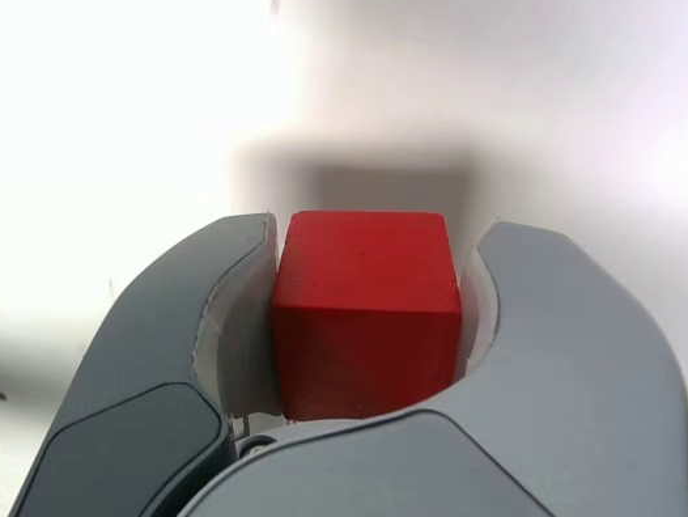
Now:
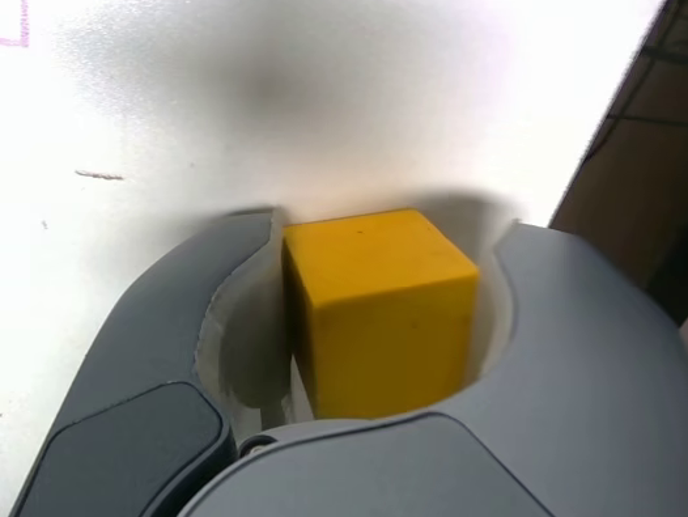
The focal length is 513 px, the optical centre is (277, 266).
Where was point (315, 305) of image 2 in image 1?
moved
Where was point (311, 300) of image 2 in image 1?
moved
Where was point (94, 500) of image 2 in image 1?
on the gripper
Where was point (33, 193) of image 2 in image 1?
out of view
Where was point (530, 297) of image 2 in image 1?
moved
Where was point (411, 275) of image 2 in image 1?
moved
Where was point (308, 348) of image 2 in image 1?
moved
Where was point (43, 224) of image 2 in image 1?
out of view
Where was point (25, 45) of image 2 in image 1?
out of view
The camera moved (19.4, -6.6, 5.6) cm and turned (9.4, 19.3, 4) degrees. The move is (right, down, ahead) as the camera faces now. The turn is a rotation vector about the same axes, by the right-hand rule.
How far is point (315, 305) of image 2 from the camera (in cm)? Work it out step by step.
Same point in image 1: it moved, so can't triangulate
Depth ≈ 10.3 cm
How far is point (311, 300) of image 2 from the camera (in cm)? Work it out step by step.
Same point in image 1: it moved, so can't triangulate
Depth ≈ 10.5 cm
